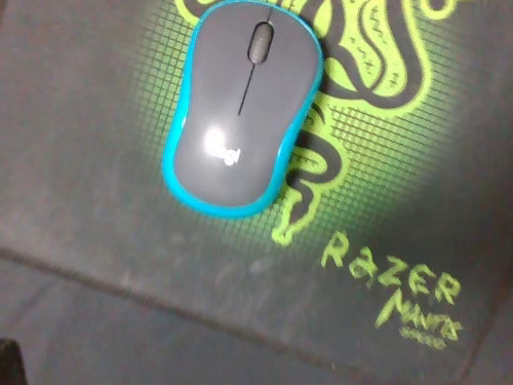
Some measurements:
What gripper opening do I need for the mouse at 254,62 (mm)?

48 millimetres

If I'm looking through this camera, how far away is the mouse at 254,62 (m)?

0.231 metres

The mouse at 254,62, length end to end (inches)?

3.3 inches

